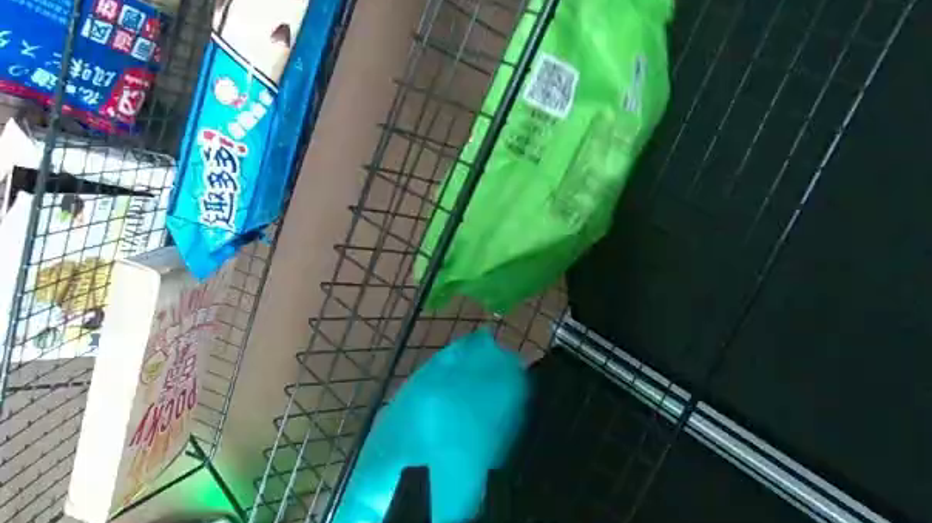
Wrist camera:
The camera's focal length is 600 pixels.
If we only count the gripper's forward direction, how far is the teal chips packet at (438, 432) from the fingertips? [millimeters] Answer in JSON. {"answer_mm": 67}
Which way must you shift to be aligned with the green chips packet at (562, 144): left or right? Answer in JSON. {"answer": "right"}
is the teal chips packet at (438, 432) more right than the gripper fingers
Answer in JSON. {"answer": false}
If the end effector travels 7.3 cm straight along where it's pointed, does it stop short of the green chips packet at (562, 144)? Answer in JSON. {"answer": false}
